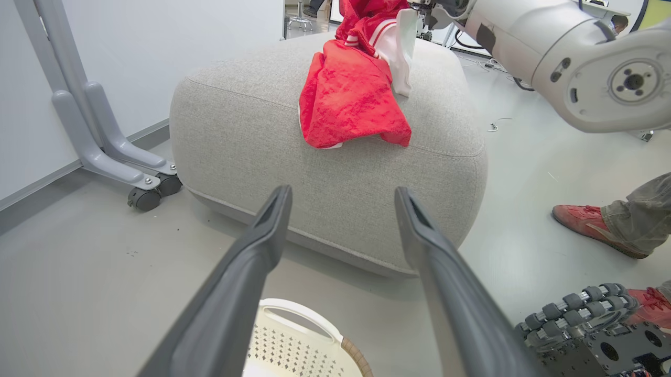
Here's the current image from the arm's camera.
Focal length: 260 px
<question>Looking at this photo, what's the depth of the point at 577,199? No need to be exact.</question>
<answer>959 millimetres.</answer>
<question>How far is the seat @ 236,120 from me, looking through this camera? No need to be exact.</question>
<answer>394 millimetres.</answer>
